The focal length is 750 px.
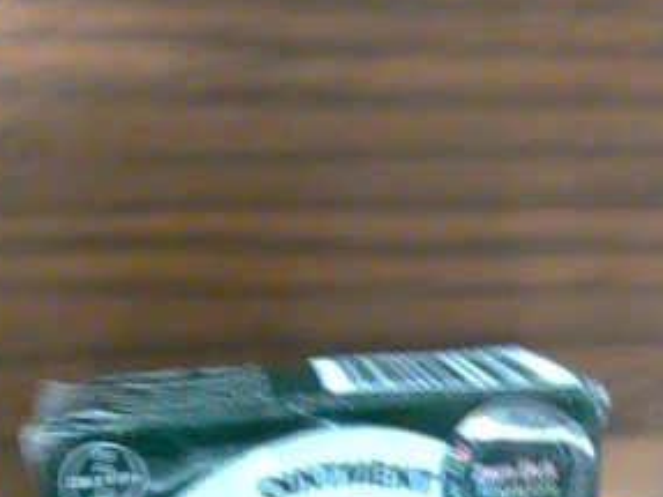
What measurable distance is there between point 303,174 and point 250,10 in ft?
0.072

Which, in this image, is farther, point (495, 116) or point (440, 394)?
point (495, 116)

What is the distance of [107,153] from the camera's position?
3.86 inches

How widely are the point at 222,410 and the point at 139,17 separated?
5.1 centimetres

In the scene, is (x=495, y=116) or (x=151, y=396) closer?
(x=151, y=396)

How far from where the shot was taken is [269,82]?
0.330 ft

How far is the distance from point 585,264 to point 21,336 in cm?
7.8

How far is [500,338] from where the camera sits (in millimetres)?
107

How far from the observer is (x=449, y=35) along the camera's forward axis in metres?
0.104

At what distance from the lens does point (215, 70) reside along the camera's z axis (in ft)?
0.326

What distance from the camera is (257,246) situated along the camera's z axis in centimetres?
10.1

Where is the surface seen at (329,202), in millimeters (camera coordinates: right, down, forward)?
(0, -6, 102)

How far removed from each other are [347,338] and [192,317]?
2.1 centimetres

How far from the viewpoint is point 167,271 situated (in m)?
0.100

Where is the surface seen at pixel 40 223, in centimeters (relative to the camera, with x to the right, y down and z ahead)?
(-3.7, -0.3, 9.7)

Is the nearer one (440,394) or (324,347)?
(440,394)

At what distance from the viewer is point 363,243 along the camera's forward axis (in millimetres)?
103

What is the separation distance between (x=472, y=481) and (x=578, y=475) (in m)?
0.013

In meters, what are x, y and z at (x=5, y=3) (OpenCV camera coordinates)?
(-0.039, -0.030, 0.095)

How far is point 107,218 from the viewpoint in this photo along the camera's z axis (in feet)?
0.322
